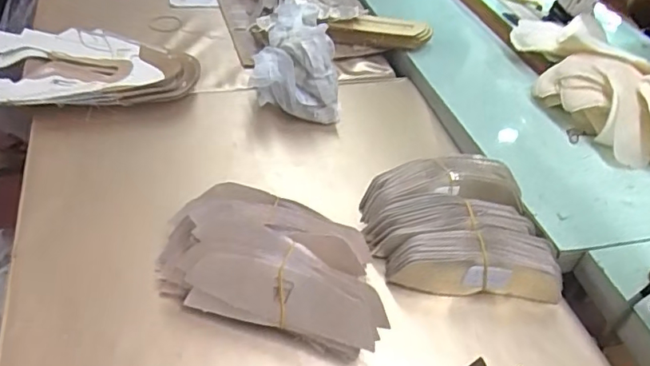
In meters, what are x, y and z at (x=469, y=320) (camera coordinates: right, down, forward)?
(0.139, 0.133, 0.522)

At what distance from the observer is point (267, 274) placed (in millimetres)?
466

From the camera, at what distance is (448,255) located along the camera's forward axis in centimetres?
52.4

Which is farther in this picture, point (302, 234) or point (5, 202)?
point (5, 202)

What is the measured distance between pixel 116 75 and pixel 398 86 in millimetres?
400

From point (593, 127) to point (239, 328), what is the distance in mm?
536

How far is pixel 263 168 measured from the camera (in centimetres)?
64.8

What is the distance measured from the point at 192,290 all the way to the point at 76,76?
0.394 metres

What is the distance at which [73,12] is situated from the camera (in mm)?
968

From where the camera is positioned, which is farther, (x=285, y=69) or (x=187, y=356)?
(x=285, y=69)

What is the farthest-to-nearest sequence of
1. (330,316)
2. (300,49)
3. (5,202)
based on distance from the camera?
(5,202) > (300,49) > (330,316)

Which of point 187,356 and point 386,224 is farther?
point 386,224

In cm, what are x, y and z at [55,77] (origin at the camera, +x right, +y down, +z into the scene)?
(-34.7, -13.6, 69.8)

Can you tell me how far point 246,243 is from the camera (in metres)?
0.476

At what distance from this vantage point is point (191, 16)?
93.2cm

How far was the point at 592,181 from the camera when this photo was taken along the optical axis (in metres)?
0.677

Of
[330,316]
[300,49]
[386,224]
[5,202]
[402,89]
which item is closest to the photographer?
[330,316]

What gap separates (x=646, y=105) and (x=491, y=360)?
41.4 cm

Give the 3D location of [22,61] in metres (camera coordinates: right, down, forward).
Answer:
(-0.431, -0.174, 0.774)

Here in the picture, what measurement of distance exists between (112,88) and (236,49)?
25.4cm

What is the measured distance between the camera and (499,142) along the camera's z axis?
124.1 centimetres

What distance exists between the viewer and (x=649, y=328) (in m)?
0.513

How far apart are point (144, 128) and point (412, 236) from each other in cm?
37.7
